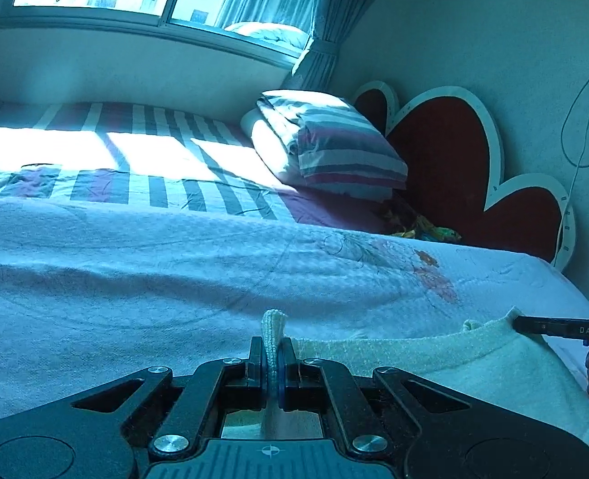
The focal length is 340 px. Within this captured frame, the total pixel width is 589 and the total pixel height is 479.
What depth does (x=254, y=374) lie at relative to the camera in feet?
0.333

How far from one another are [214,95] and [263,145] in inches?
20.54

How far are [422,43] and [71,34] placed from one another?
5.795 ft

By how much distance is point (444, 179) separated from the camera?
53.77 inches

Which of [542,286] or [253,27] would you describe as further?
[253,27]

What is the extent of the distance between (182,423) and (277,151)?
1.290 meters

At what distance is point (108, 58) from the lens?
1260 mm

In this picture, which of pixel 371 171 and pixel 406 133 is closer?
pixel 371 171

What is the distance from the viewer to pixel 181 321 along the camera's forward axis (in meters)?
0.176

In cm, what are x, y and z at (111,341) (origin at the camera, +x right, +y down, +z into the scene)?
(-9.1, 5.0, 14.5)

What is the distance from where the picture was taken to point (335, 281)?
268 millimetres

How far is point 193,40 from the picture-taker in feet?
4.631

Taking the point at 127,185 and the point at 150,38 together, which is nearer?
the point at 127,185

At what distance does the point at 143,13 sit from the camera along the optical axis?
4.057ft

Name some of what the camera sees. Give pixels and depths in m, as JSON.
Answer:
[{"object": "red heart-shaped headboard", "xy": [451, 164], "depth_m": 1.335}, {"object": "pale floral bedspread", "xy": [89, 277], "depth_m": 0.169}, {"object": "small pale yellow knit garment", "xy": [451, 358], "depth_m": 0.210}, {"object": "striped sheet", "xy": [126, 164], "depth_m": 0.936}]

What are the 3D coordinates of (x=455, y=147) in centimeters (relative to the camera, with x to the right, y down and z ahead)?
(70.0, -40.7, 131.6)

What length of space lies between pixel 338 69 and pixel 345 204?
92.8cm

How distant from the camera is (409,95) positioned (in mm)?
1628
